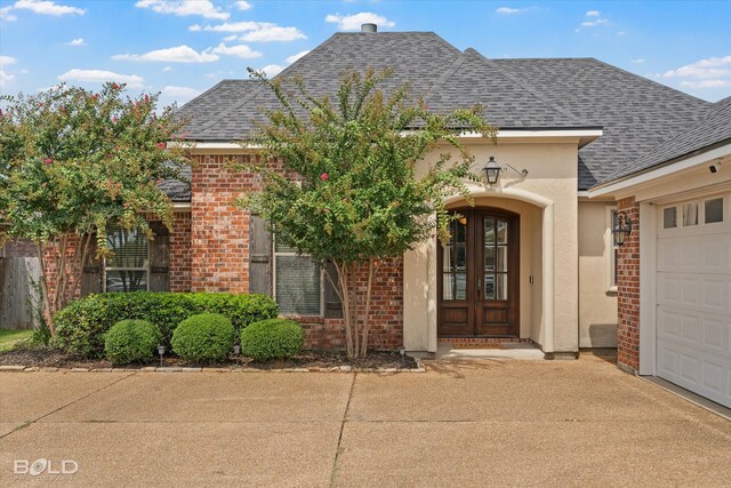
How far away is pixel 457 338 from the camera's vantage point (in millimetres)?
10672

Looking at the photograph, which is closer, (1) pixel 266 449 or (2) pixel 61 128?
(1) pixel 266 449

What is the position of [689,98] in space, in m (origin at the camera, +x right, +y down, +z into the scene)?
(6.78, -3.04, 12.15)

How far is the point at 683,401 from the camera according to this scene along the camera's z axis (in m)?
6.65

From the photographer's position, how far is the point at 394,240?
7.86 m

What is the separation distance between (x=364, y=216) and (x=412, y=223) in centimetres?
80

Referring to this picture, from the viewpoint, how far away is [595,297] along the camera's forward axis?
32.6ft

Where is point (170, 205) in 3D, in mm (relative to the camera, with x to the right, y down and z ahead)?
(-3200, -638, 9539)

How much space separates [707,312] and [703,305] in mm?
108

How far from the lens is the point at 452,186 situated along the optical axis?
27.9 ft

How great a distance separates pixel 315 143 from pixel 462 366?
12.9 ft

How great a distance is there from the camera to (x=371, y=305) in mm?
9516

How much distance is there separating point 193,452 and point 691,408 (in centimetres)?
521

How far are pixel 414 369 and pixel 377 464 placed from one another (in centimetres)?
372

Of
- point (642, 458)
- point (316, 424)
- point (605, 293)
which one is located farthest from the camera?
point (605, 293)

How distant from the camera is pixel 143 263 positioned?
10461mm

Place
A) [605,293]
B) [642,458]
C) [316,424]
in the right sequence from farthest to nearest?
[605,293]
[316,424]
[642,458]

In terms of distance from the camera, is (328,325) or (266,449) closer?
(266,449)

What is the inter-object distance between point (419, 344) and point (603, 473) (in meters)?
4.92

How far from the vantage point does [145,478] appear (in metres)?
4.30

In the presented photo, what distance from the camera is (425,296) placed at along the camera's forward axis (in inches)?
366

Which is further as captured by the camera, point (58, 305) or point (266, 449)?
point (58, 305)

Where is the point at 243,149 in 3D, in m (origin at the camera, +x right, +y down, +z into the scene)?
(-1.92, -1.50, 9.19)
